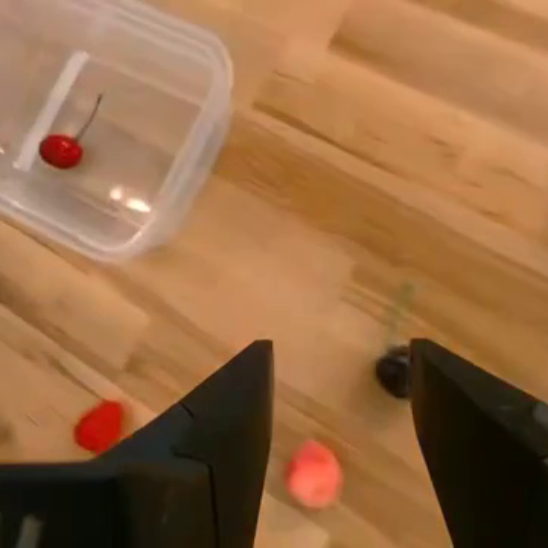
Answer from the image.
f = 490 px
required vertical end effector shift to the dark cherry at (395,370), wrist frame: Down by 7.5 centimeters.
gripper lateral delta to the dark cherry at (395,370): Right by 3.6 centimeters.
forward fingertip travel left to the dark cherry at (395,370): 11.7 centimeters.
